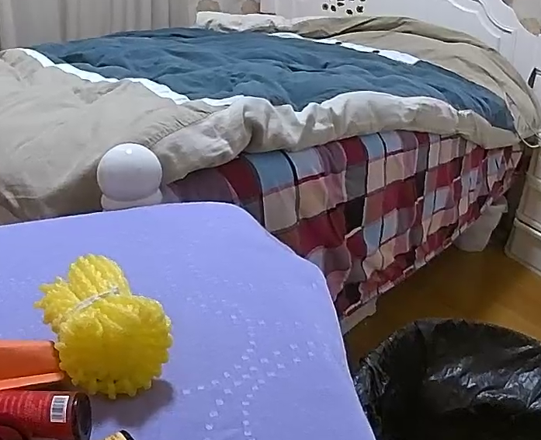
**Report the depth value at the surface at (452,13).**
It's about 75.5 inches away.

**Please compute the straight-line distance between the surface at (187,91) and the surface at (524,103).**
It's about 54.3 inches.

**Distance of the surface at (484,199) from camera < 40 inches? (Y/N)**
N

**The surface at (186,54) further away than the surface at (289,106)? (Y/N)**
Y

**Which is the more faraway one, the surface at (397,372) or the surface at (187,91)?**
the surface at (187,91)

**How much distance lies between the surface at (289,106) and the surface at (397,372), point to point?**
That's roughly 15.7 inches.

**Find the distance between the surface at (186,54) and the surface at (452,13).**
Looks like 56.0 inches.

